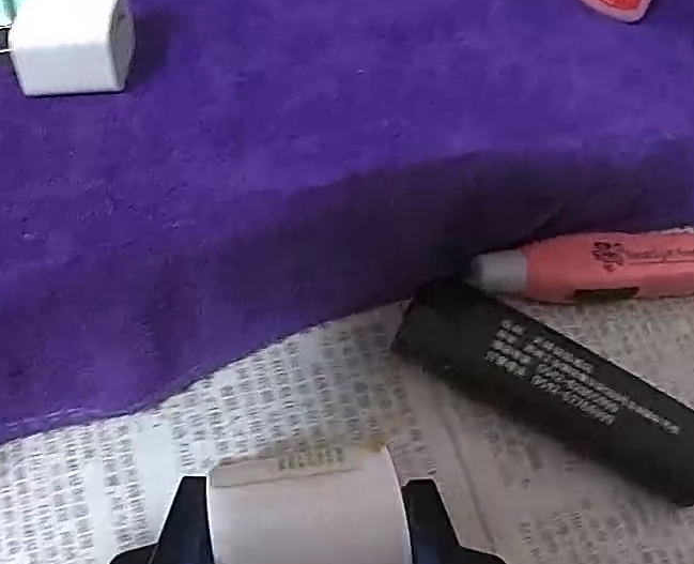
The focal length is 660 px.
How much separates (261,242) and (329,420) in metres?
0.042

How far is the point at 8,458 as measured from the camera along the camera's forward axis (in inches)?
4.81

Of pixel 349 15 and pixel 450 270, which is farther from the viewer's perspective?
pixel 349 15

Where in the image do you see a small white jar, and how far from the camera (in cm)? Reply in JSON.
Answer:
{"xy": [307, 533], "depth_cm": 9.4}

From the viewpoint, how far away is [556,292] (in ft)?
0.494

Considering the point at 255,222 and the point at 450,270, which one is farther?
the point at 450,270

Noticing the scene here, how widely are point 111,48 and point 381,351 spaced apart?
10.6 centimetres

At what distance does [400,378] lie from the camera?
14.2 cm

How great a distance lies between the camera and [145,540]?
0.117 m

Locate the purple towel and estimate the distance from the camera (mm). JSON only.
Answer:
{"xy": [273, 121], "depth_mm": 173}

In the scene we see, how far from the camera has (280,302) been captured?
0.426 ft

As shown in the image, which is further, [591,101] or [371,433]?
[591,101]

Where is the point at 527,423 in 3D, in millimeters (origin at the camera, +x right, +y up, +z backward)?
(39, -30, -136)

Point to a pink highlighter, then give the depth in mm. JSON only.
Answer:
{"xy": [617, 263], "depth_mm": 152}

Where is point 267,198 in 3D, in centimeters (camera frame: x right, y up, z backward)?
(-1.4, 1.5, -11.7)

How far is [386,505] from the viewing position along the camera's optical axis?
0.320ft

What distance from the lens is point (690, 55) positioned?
22.0 centimetres

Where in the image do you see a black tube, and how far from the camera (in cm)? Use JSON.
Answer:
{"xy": [556, 385], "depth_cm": 13.1}

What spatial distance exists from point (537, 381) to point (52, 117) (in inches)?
5.66

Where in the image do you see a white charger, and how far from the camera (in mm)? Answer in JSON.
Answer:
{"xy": [70, 40], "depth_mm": 154}

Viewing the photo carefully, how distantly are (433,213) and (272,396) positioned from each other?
5.1 centimetres

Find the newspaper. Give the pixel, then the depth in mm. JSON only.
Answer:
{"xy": [14, 550], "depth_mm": 112}

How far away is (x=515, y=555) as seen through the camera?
0.400 ft
